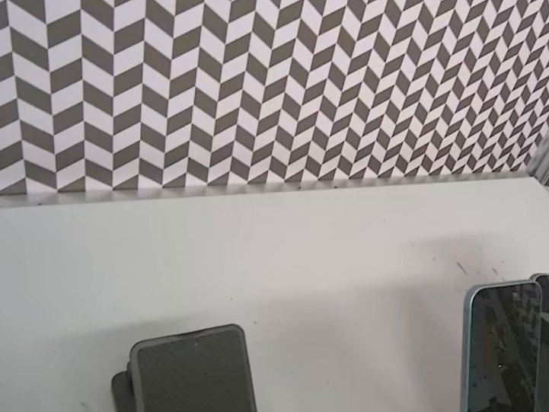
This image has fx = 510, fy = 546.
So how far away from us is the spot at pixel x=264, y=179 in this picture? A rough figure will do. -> Roughly 0.68 metres.
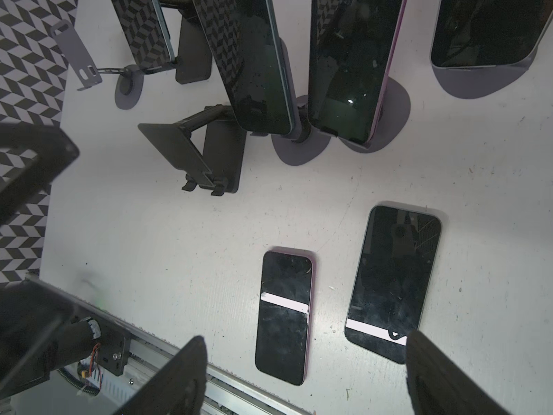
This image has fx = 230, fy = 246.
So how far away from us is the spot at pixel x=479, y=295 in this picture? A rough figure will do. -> Roughly 0.20 metres.
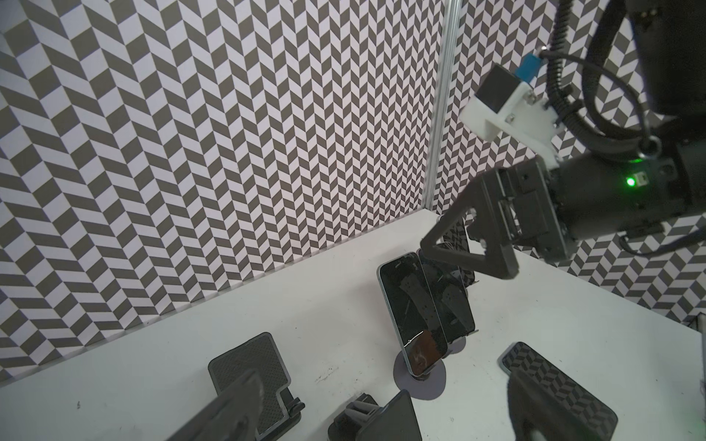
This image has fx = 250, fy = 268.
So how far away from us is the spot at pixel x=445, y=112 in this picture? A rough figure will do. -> Roughly 0.79 metres.
